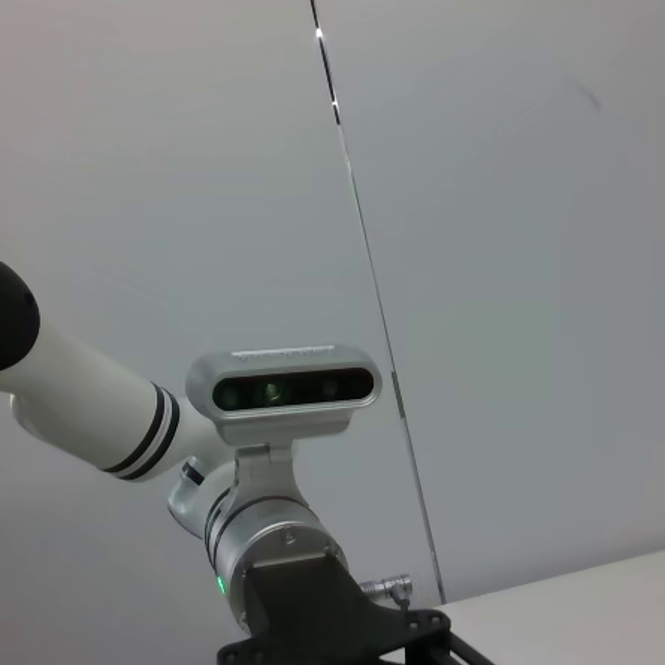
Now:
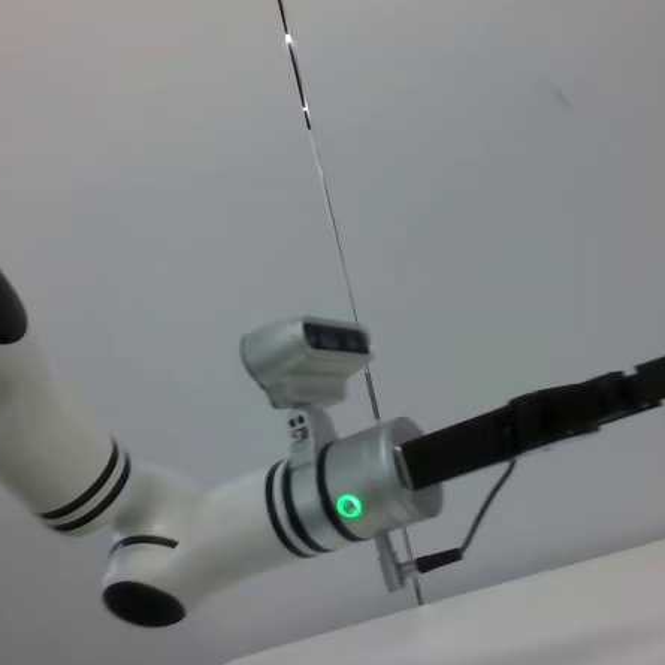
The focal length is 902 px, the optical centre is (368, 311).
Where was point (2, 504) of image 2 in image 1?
[29, 489]
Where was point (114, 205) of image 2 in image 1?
[143, 197]
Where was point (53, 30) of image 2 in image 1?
[86, 23]
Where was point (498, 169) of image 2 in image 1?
[526, 166]
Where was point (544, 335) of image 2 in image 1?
[569, 333]
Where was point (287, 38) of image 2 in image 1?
[317, 32]
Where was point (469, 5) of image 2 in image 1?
[500, 1]
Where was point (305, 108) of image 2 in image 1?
[335, 102]
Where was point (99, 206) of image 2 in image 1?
[129, 198]
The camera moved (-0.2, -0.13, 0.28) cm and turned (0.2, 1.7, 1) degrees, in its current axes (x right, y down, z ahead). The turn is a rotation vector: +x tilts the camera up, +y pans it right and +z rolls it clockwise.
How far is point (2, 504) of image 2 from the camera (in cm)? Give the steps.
Match in image 1: (29, 489)
Lens distortion: small
With the camera's turn undone = (29, 489) rotated by (-0.2, -1.7, -1) degrees = (1, 501)
Parallax in y = 501 - 504 = -3 px, too small to triangulate
Depth by eye ~ 78.4 cm
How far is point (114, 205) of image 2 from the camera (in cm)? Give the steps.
Match in image 1: (143, 197)
Lens distortion: small
With the camera's turn undone = (143, 197) rotated by (-0.2, -1.7, -1) degrees = (113, 204)
Parallax in x = 113 - 114 = -1 px, too small to triangulate
Depth by eye ~ 80.7 cm
